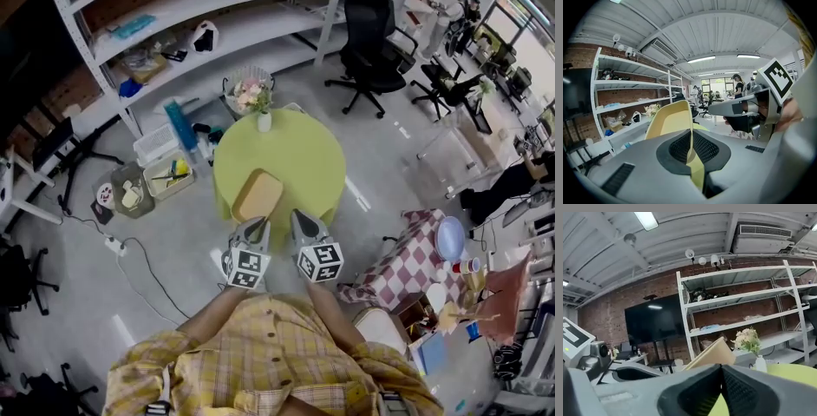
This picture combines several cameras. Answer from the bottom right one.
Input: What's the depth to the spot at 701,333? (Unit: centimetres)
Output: Approx. 144.2 cm
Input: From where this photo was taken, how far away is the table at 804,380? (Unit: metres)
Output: Approx. 0.221 m
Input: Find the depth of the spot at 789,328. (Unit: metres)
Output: Approx. 1.596 m
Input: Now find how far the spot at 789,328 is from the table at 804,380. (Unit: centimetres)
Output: Approx. 225.5 cm
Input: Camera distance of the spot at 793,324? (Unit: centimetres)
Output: Approx. 158.5 cm
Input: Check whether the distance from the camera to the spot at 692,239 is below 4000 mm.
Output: Yes
